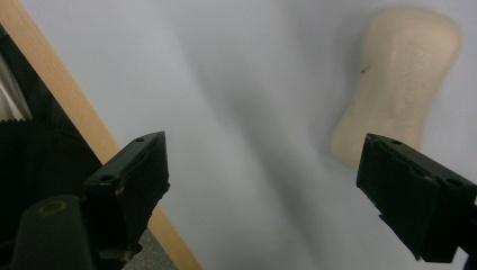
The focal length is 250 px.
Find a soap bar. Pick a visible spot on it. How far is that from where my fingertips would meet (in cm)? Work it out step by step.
Where the fingertips would meet: at (257, 149), depth ≈ 11.2 cm
Soap bar: at (413, 36), depth ≈ 12.3 cm
Ahead = object depth - fingertip depth = 12.3 - 11.2 = 1.1 cm
Right of the fingertips ≈ 8.0 cm
Down from the fingertips ≈ -5.6 cm
Total distance = sqrt(ahead^2 + right^2 + down^2) = sqrt(1.1^2 + 8.0^2 + (-5.6)^2) = 9.8 cm
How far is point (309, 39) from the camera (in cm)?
15.3
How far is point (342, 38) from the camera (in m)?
0.153
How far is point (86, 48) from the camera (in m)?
0.158
